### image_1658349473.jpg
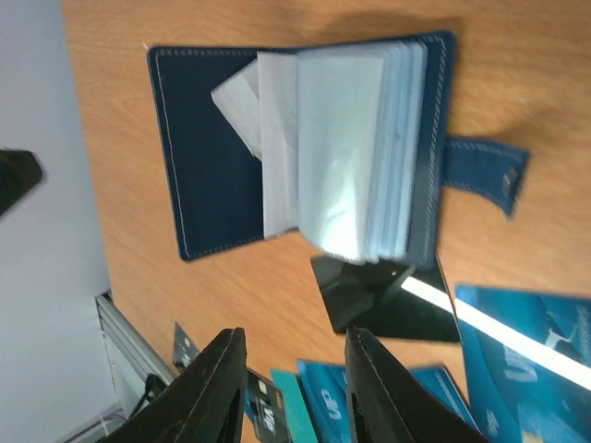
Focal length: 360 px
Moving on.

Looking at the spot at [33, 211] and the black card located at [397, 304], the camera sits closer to the black card located at [397, 304].
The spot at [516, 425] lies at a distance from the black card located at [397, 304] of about 7 centimeters.
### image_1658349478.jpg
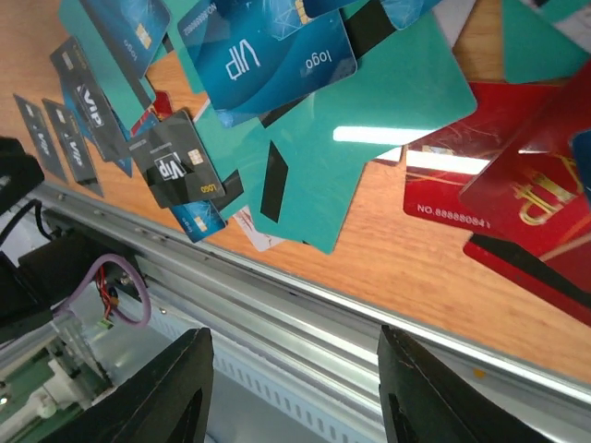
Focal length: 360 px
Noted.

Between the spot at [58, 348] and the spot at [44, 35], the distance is 120 centimeters.
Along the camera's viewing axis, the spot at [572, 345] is 13 centimeters out.
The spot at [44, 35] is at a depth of 26 centimeters.
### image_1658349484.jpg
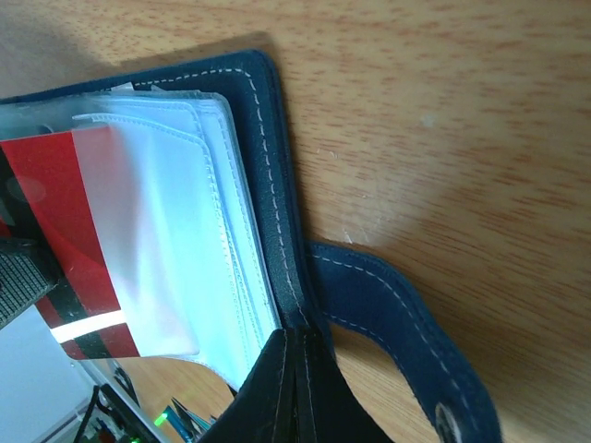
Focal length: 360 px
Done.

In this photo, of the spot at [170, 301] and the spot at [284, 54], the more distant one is the spot at [170, 301].
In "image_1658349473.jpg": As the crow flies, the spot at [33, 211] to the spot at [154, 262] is 25 centimeters.
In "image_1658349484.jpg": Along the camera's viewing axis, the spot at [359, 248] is 7 centimeters out.
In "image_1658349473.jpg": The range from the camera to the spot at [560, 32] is 12 centimeters.
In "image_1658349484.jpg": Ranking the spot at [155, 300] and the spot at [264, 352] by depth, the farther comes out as the spot at [155, 300].
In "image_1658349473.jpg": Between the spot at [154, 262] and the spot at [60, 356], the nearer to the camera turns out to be the spot at [154, 262].
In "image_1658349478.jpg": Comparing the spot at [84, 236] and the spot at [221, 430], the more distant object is the spot at [221, 430].
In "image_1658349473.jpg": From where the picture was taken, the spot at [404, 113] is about 15 centimeters away.
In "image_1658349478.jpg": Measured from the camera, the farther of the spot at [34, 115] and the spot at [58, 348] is the spot at [58, 348].
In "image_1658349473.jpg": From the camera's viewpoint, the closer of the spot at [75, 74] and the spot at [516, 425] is the spot at [516, 425].
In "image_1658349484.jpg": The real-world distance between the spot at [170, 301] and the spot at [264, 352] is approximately 6 centimeters.
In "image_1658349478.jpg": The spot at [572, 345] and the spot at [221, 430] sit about 44 centimeters from each other.
